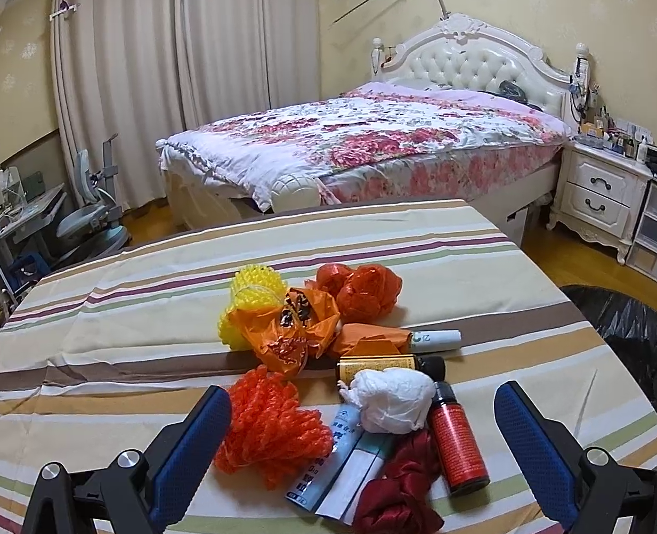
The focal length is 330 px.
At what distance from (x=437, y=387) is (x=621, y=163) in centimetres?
176.9

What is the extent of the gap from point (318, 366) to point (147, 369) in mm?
152

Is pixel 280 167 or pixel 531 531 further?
pixel 280 167

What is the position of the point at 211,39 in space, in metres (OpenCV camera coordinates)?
(-1.040, -1.944, 2.157)

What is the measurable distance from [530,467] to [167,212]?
282.6 cm

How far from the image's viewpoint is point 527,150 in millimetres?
1115

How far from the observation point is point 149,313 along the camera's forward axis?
1.007ft

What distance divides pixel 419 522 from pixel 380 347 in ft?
0.39

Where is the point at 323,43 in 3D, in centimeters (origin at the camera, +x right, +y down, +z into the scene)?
(-11.7, -229.7, 279.4)

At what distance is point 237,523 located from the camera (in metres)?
0.14

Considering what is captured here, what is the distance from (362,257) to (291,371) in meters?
0.17

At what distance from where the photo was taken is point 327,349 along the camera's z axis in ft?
0.75

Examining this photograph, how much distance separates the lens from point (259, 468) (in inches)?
6.10

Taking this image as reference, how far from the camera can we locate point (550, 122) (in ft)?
4.10

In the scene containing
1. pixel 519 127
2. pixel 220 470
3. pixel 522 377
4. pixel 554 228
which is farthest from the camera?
pixel 554 228

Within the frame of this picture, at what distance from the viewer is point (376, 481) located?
13.1 cm

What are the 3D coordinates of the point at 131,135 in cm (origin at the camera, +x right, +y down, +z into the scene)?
(-161.7, -110.0, 216.1)

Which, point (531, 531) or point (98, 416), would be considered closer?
point (531, 531)

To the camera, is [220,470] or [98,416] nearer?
[220,470]

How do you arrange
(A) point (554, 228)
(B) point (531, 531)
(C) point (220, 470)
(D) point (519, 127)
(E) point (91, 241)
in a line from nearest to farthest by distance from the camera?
(B) point (531, 531) < (C) point (220, 470) < (D) point (519, 127) < (A) point (554, 228) < (E) point (91, 241)

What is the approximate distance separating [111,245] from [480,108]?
236.8 cm

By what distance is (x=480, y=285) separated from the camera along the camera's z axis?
282 mm

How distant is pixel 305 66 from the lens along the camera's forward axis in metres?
2.80
